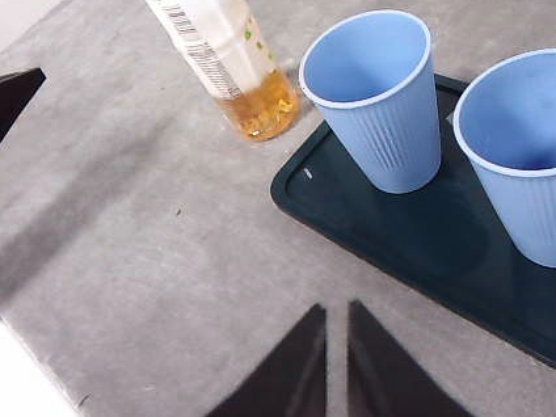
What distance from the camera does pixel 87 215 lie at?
0.559 metres

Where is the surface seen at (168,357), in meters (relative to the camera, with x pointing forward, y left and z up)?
(0.430, 0.076, -0.104)

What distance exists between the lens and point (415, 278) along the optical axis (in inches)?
14.62

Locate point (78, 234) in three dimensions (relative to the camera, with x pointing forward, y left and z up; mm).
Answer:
(549, 177, -22)

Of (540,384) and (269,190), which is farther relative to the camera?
(269,190)

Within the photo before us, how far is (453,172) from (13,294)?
0.386m

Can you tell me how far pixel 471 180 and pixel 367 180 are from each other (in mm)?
77

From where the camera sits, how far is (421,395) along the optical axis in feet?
0.274

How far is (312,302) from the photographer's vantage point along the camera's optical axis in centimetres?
40.3

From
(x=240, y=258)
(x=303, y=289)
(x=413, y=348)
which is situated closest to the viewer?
(x=413, y=348)

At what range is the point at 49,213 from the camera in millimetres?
586

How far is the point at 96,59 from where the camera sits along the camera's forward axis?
721 mm

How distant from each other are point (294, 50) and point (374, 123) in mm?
252

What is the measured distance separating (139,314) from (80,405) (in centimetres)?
7.2

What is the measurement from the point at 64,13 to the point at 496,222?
2.271 feet

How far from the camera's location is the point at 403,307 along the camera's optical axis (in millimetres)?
370

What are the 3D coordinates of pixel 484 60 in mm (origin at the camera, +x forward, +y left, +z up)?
(458, -166, 119)

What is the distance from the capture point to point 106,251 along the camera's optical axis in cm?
52.0

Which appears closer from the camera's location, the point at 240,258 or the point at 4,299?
the point at 240,258

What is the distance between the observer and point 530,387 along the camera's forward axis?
313 millimetres

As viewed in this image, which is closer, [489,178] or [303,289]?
[489,178]

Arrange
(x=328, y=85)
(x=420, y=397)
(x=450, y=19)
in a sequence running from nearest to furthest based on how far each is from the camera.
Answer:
(x=420, y=397)
(x=328, y=85)
(x=450, y=19)

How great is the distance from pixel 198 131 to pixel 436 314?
0.977 feet
